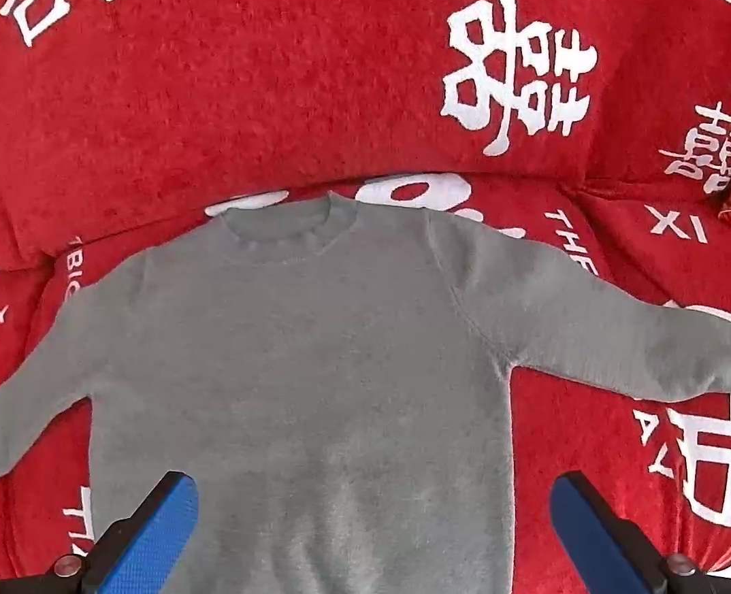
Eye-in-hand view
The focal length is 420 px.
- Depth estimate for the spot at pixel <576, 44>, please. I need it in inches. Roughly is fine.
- 13 inches
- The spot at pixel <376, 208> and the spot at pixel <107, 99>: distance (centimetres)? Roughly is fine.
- 31 centimetres
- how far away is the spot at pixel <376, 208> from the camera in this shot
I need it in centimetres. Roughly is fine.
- 45 centimetres
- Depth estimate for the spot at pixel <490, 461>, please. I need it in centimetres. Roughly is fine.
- 31 centimetres
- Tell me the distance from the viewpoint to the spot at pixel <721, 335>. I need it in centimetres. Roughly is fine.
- 36 centimetres
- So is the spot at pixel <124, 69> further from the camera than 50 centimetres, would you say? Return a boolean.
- False
